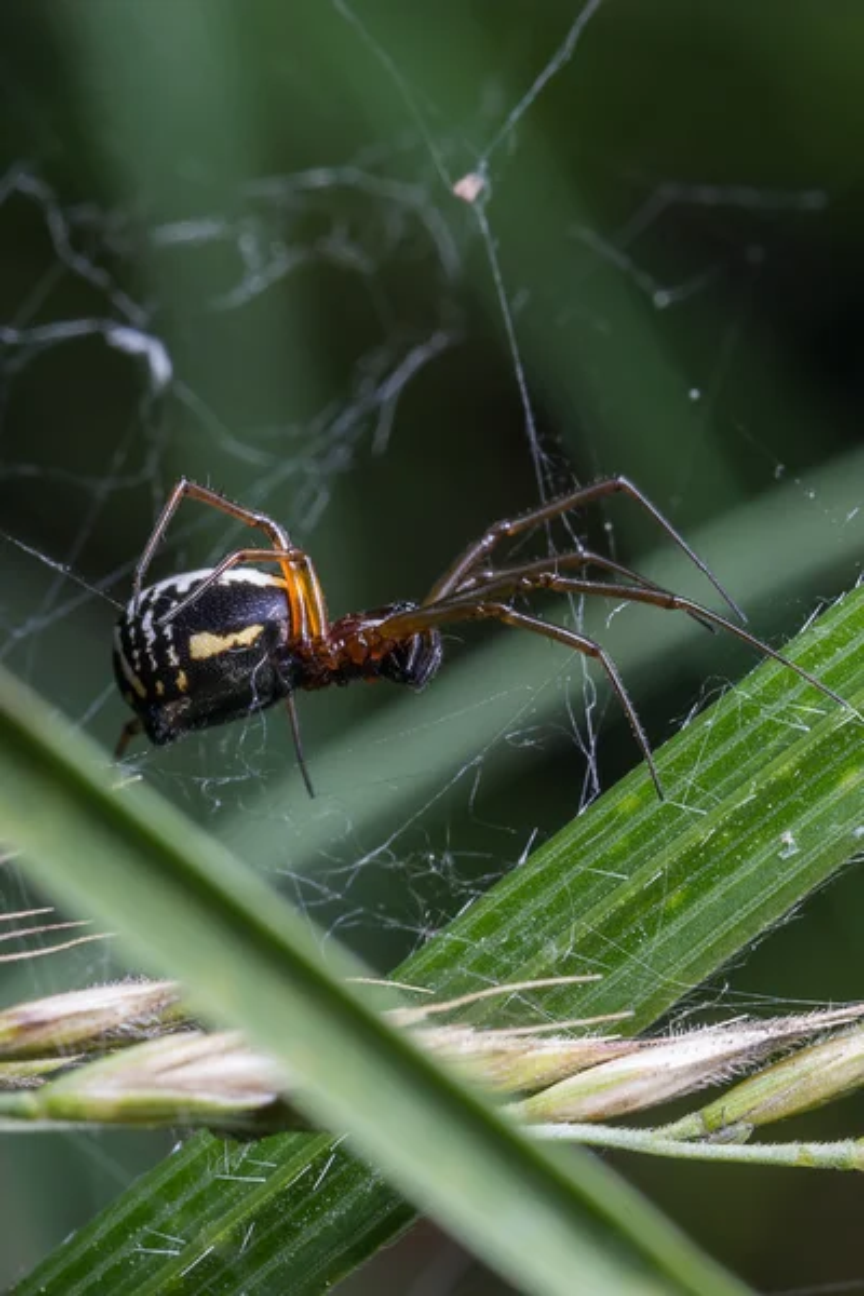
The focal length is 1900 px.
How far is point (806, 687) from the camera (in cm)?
2.7
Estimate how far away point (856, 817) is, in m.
0.026
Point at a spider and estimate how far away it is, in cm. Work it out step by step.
Pixel: (297, 640)
Opposite edges: (115, 646), (718, 582)
Size in the image = √((718 − 115)² + (646 − 582)²) = 606 px
Real size ≈ 1.1 cm
Distance = focal length × real size ÷ size in the image = 1900 × 1.1 ÷ 606 = 3.4 cm
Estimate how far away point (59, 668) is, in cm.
4.6
